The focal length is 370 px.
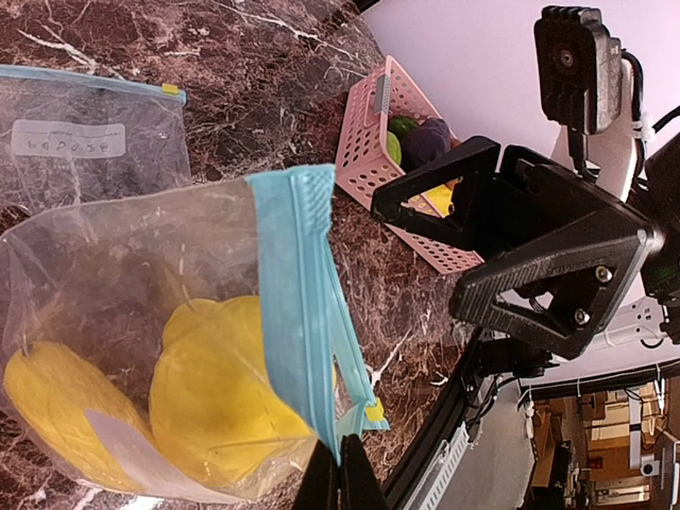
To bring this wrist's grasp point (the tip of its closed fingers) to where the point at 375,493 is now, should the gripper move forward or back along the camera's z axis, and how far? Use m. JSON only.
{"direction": "back", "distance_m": 0.030}

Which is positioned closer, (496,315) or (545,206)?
(496,315)

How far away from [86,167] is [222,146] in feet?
0.42

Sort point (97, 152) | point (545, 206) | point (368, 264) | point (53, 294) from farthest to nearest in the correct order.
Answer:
point (368, 264) > point (97, 152) > point (53, 294) > point (545, 206)

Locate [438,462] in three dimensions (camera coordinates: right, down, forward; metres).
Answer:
(0.150, 0.288, 0.439)

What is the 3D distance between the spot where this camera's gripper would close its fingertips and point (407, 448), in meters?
0.37

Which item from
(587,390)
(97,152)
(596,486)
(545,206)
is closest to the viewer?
(545,206)

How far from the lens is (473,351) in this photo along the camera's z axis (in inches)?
23.14

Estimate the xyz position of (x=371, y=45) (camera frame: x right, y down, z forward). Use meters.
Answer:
(0.079, -0.413, 0.628)

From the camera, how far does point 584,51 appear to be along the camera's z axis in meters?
0.11

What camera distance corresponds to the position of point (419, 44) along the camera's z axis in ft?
2.24

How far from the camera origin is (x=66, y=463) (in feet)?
0.50

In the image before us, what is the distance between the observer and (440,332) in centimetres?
52.6

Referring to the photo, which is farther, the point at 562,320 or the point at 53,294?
the point at 53,294

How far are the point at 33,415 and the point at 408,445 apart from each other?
1.294 ft

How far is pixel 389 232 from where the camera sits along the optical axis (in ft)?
1.59

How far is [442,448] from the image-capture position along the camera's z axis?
0.46 metres

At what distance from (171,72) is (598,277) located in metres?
0.35

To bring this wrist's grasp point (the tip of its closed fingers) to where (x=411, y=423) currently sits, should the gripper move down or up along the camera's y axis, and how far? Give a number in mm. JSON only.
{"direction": "down", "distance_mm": 155}

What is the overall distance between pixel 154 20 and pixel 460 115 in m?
0.61

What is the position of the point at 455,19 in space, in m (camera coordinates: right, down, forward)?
(0.259, -0.493, 0.618)

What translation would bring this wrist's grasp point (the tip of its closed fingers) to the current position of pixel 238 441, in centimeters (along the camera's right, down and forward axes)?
(-4.8, 3.7, 6.8)

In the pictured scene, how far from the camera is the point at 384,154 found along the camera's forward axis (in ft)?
1.18

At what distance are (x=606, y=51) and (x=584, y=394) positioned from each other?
0.86 meters

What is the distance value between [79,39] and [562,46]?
335 millimetres

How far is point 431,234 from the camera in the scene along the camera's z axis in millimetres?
191

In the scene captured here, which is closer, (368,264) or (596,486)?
(368,264)
